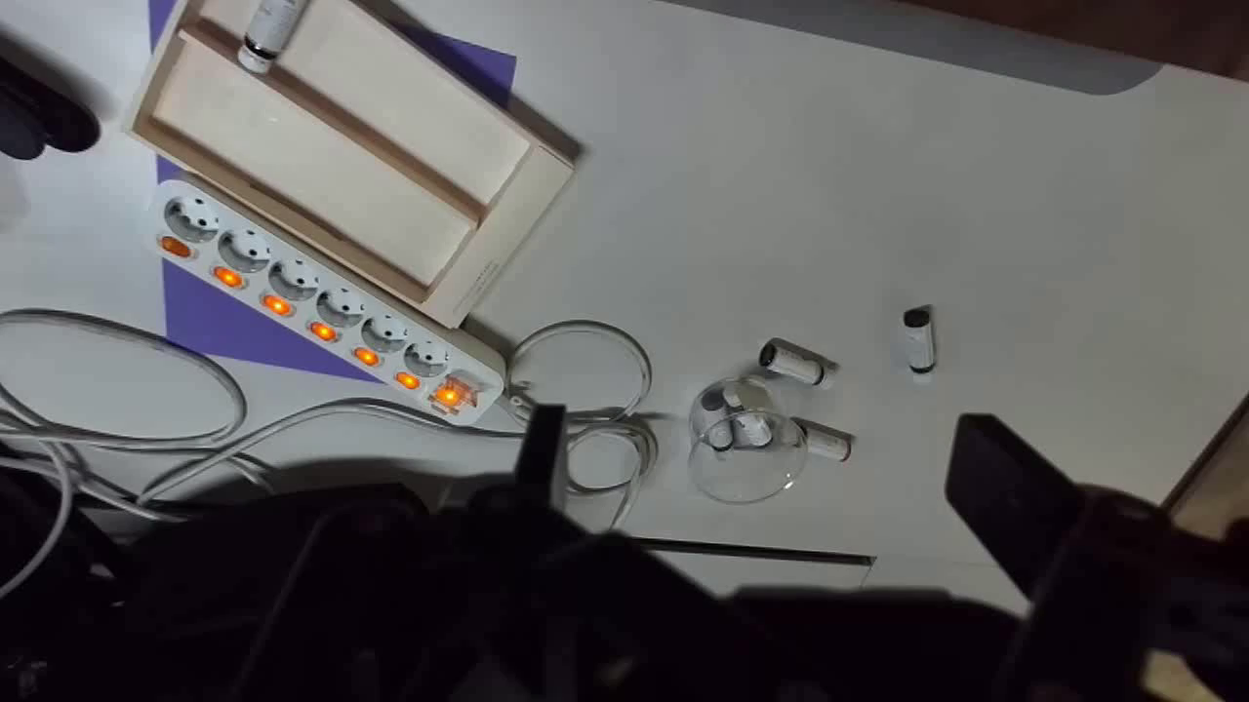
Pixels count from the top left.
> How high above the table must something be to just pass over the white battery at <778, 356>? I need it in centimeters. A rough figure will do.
Its top is 2 centimetres up.
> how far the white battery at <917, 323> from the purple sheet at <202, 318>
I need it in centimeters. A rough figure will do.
roughly 66 centimetres
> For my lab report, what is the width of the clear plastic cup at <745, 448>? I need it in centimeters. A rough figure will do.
Roughly 12 centimetres.
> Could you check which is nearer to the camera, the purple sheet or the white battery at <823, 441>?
The purple sheet is closer.
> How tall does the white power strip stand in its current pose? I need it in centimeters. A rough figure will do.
I'd say 4 centimetres.
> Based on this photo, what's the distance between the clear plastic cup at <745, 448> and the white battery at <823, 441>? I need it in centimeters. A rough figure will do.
My estimate is 8 centimetres.
